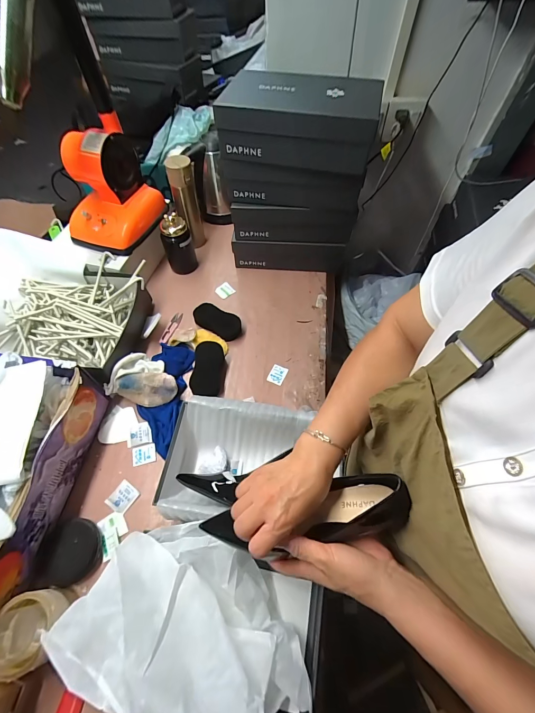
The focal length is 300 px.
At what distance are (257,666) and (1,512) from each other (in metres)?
0.410

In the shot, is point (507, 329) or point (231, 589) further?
point (231, 589)

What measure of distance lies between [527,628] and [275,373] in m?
0.544

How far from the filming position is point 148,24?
0.830 meters

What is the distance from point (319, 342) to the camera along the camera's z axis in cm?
74.2

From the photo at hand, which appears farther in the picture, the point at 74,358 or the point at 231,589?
the point at 74,358

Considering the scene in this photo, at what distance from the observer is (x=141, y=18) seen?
0.823m

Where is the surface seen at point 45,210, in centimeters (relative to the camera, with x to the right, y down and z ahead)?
(-73.0, -48.2, 98.1)

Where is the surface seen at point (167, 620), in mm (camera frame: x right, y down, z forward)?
(-135, 354, 413)

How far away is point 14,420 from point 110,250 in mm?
433

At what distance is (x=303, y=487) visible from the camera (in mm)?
335

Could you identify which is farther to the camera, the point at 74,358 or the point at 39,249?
the point at 39,249

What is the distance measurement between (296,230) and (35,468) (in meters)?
0.710

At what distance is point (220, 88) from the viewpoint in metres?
1.051

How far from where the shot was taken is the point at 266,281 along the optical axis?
86.3 cm

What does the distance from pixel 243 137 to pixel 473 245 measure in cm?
49.7

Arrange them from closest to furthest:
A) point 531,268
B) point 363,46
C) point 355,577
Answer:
point 531,268 → point 355,577 → point 363,46

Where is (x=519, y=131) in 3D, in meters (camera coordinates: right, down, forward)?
(0.606, -0.542, 0.734)

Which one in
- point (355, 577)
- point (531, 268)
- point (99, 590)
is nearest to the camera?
point (531, 268)

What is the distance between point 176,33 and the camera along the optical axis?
82.8 cm

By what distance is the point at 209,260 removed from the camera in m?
0.890

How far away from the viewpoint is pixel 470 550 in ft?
0.702

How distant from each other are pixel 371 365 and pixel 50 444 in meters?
0.506
